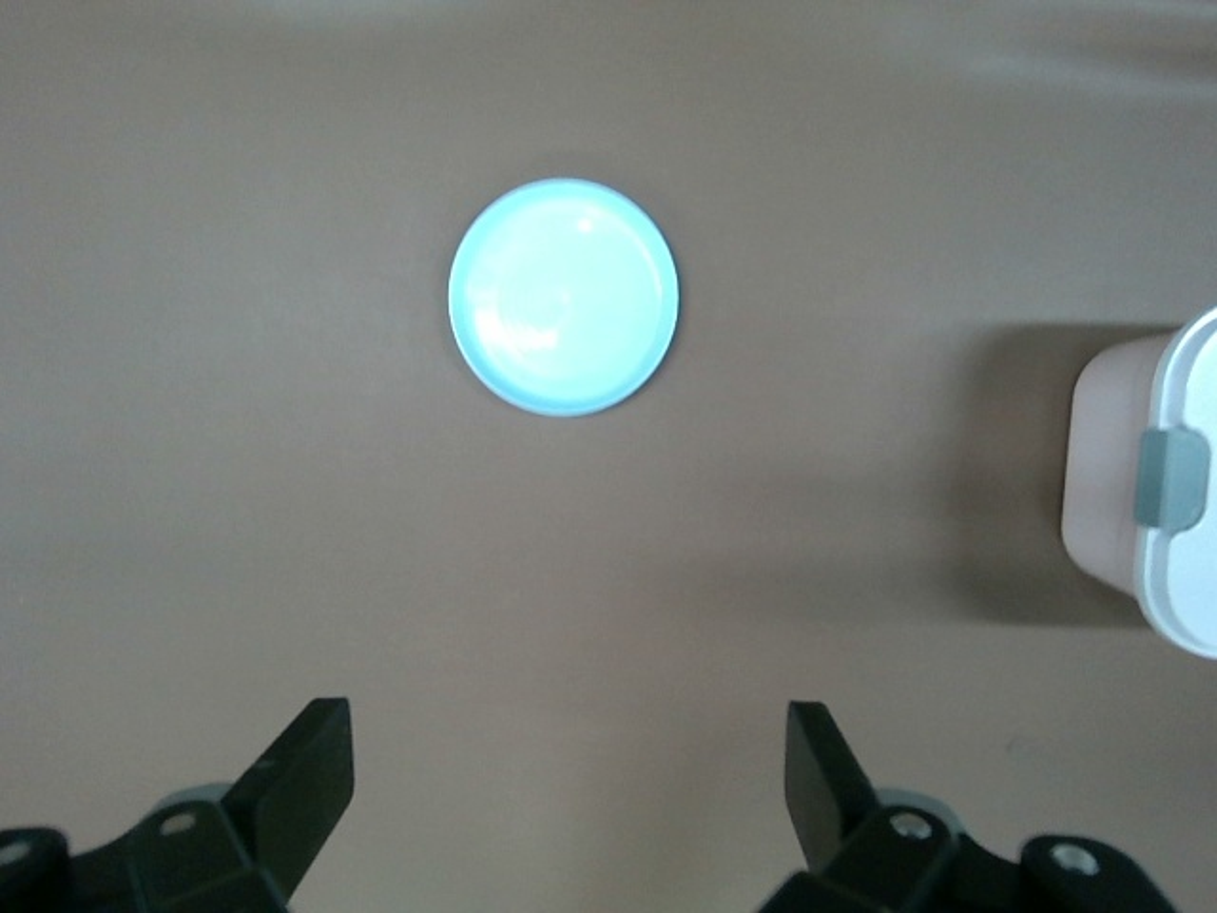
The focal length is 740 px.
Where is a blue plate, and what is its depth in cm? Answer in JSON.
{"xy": [563, 293], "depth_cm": 60.5}
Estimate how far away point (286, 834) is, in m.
0.123
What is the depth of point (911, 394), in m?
0.615
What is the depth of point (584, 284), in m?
0.604
